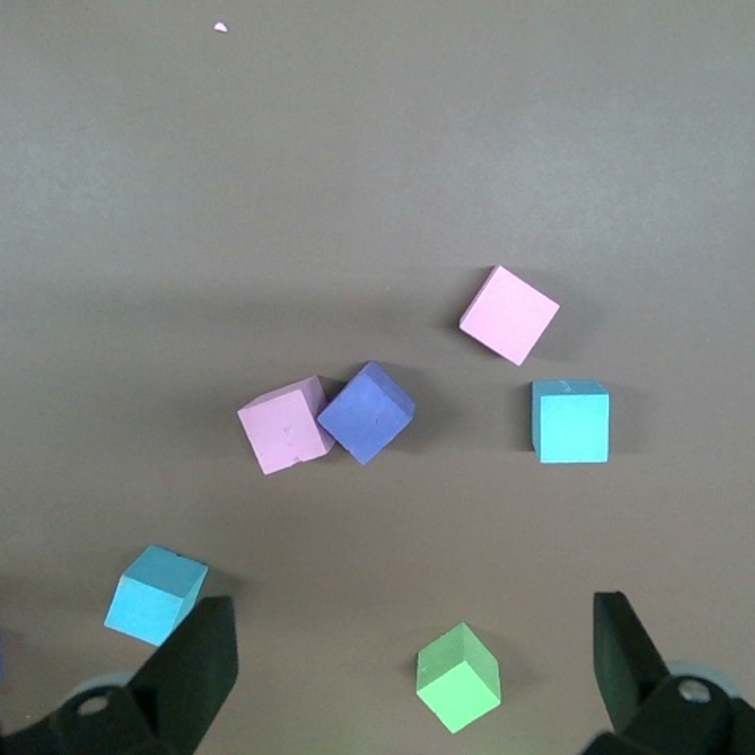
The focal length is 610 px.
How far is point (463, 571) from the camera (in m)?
0.614
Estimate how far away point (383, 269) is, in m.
0.549
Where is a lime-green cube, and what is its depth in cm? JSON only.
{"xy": [456, 678], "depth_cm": 57.6}
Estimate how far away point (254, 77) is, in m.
0.515
